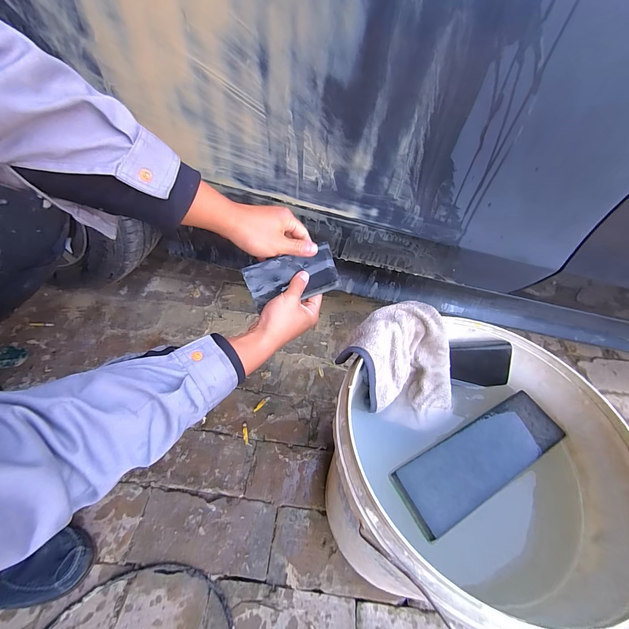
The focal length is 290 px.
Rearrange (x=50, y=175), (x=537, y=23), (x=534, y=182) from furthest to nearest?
(x=534, y=182) → (x=537, y=23) → (x=50, y=175)

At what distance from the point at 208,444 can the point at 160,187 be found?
0.504 meters

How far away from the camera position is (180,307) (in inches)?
32.46

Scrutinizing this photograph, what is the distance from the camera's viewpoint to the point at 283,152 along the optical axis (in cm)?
43.9

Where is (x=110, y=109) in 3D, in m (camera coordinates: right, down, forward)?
(-0.185, -0.186, 0.266)

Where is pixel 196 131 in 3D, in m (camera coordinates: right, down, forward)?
(-0.173, -0.269, 0.432)

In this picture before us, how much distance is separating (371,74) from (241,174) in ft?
0.751

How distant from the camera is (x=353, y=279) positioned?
650mm

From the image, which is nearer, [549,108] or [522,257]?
[549,108]

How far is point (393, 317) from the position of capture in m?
0.388

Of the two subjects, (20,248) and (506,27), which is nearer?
(506,27)

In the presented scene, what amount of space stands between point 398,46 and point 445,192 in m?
0.194

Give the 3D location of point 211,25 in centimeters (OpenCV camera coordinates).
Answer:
(-11.8, -33.2, 33.7)

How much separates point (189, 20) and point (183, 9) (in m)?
0.010

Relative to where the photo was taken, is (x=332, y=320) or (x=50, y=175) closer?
(x=50, y=175)

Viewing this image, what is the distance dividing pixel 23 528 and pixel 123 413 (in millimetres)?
96

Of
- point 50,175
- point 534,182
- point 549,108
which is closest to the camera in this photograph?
point 50,175

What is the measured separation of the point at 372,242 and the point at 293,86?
0.263 m

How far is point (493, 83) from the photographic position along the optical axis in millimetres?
334

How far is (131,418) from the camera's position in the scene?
0.935 feet

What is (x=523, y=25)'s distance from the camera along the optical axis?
0.972ft

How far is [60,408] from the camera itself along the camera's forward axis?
26.0cm

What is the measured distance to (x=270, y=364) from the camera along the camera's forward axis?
74.7 centimetres
